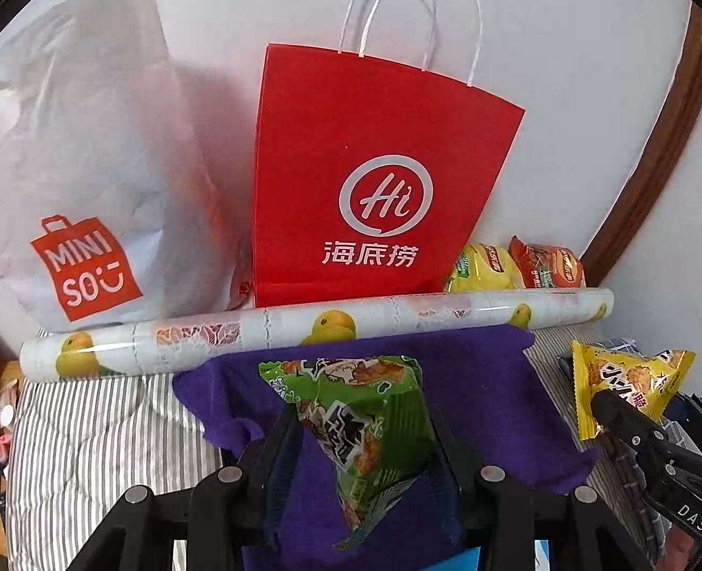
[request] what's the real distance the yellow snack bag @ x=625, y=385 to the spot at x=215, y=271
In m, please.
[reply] 0.336m
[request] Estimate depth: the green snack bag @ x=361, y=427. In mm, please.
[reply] 85mm
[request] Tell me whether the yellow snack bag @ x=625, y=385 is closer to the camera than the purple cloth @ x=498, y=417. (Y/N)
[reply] Y
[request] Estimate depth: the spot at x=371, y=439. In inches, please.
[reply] 3.3in
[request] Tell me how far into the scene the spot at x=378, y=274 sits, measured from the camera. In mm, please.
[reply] 338mm
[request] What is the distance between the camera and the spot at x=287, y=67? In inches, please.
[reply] 7.1in
